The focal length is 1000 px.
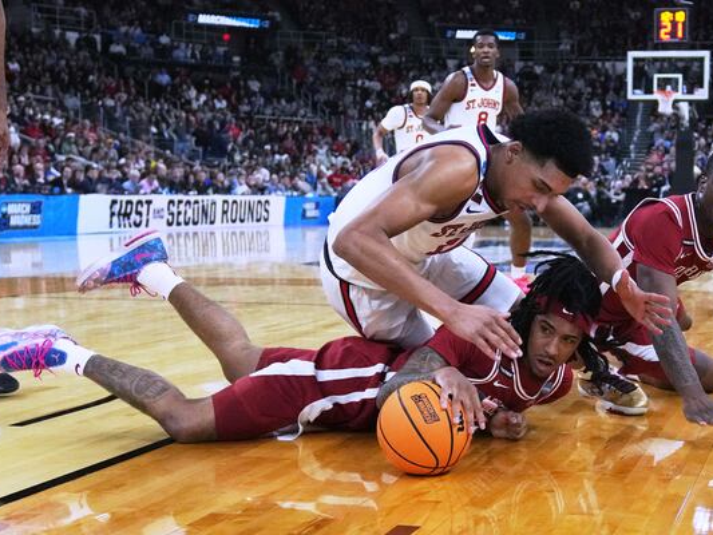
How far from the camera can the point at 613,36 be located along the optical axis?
40060 millimetres

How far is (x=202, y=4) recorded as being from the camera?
115ft

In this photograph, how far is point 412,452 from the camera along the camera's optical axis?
322 centimetres

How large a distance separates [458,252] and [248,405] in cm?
130

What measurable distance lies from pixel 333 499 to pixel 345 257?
0.79 metres

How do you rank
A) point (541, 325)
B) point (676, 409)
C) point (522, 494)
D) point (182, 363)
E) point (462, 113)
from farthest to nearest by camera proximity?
point (462, 113)
point (182, 363)
point (676, 409)
point (541, 325)
point (522, 494)

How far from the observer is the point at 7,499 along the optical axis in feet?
9.79

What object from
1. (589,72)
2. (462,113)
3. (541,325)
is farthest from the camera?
(589,72)

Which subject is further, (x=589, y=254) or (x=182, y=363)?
(x=182, y=363)

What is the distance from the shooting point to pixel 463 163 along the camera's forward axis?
3405mm

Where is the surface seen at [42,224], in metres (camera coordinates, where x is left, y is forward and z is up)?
(5.75, 18.30, 0.79)

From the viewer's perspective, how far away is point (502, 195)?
3.53 meters

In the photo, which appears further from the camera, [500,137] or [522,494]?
[500,137]

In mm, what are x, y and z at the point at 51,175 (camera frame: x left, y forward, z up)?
(5675, 18629, 1705)

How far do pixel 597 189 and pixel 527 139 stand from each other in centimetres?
2093

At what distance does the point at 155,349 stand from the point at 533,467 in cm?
301

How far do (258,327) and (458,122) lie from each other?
10.2 feet

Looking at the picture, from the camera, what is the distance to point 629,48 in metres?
39.2

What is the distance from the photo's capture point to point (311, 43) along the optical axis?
37318 mm

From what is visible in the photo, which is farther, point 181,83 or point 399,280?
point 181,83

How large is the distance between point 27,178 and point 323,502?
54.5 ft

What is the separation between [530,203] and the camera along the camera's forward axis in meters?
3.50

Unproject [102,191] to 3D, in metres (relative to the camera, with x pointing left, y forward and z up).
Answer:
(4.98, 19.63, 1.48)
